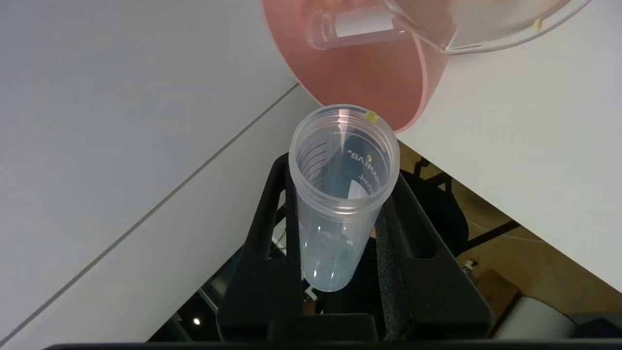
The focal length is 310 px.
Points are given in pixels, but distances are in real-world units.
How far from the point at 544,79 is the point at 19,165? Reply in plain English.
Straight line: 395 mm.
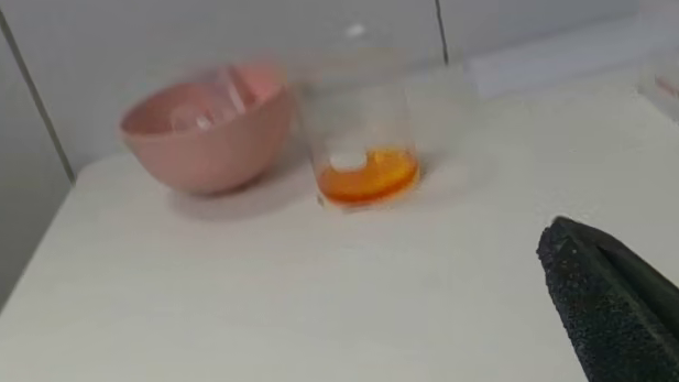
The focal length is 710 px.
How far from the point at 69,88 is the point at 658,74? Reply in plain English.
Straight line: 520 mm.
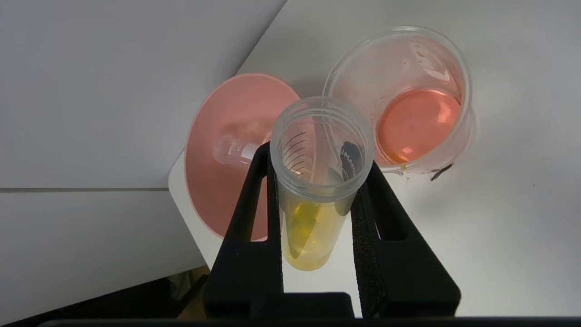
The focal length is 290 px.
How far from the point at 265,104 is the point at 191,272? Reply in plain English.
Straight line: 1375 mm.
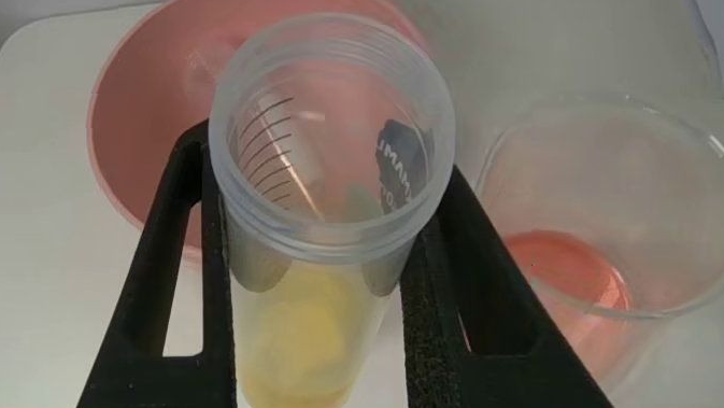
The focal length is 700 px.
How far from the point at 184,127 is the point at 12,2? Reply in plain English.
Straight line: 159 mm.
